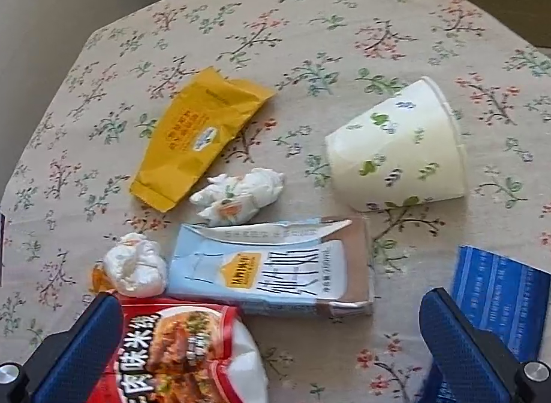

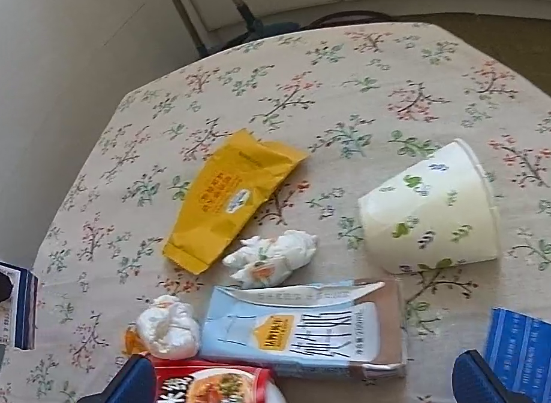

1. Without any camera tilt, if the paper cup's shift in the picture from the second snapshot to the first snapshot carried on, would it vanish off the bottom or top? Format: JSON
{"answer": "top"}
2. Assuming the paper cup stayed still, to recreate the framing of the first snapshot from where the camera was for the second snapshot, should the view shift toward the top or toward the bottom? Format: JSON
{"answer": "toward the bottom"}
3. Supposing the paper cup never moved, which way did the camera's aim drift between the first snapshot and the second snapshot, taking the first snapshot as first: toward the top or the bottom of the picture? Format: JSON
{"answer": "the top"}
